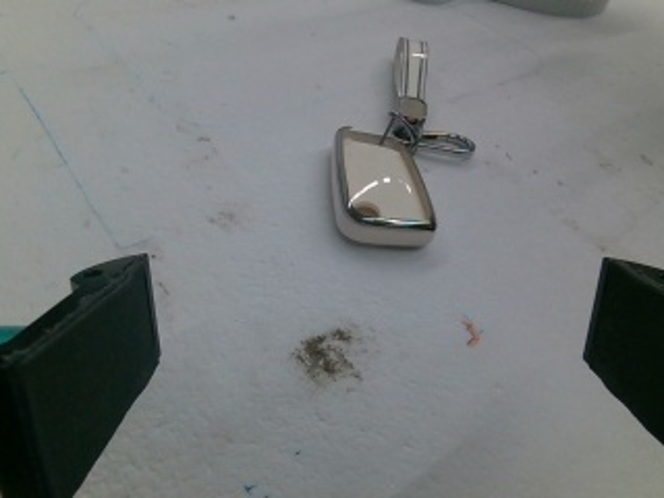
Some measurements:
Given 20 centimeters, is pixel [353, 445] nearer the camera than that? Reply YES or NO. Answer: YES
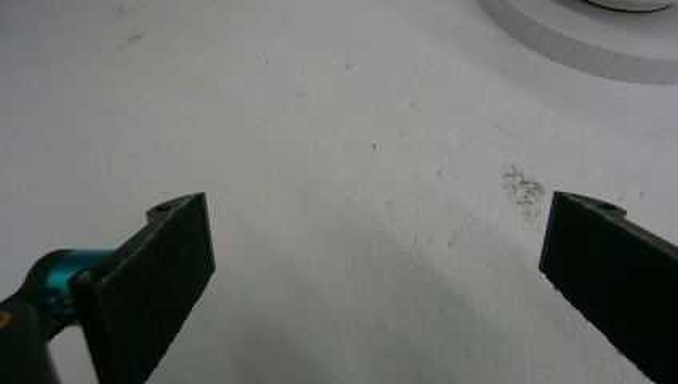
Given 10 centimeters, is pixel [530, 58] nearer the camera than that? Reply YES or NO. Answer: NO
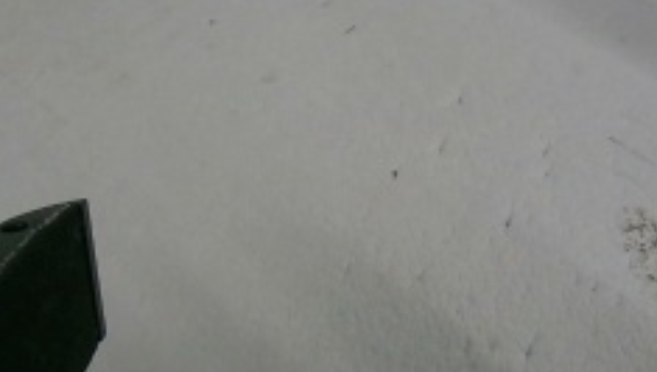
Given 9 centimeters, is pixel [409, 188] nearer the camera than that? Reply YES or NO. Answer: NO
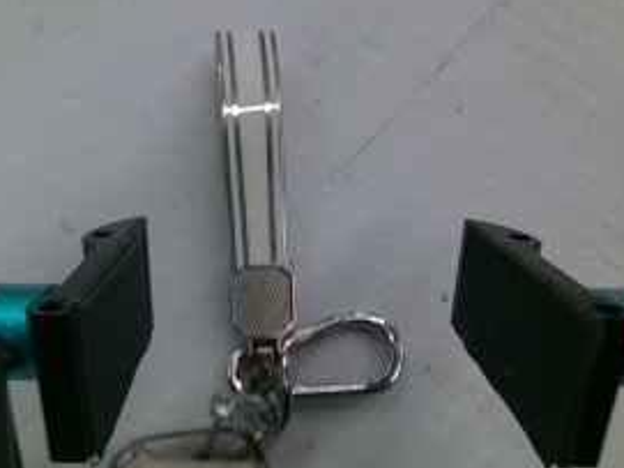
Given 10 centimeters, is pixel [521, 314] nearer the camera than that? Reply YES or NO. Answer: YES
